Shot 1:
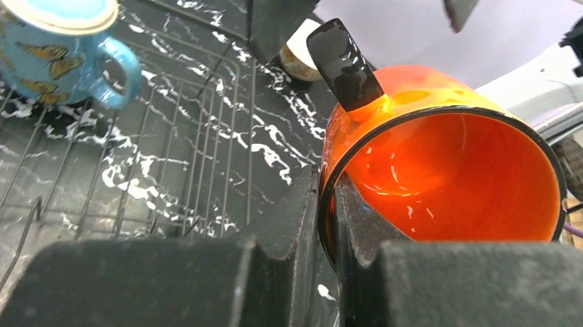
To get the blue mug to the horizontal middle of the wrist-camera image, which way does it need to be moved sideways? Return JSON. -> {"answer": "right"}
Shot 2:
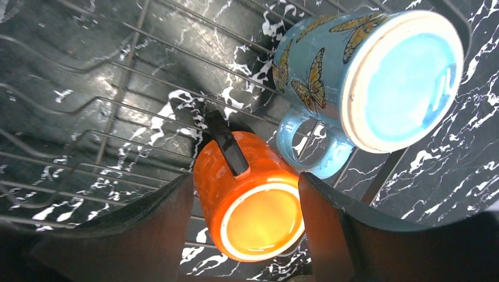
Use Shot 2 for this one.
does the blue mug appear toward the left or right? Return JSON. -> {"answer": "right"}
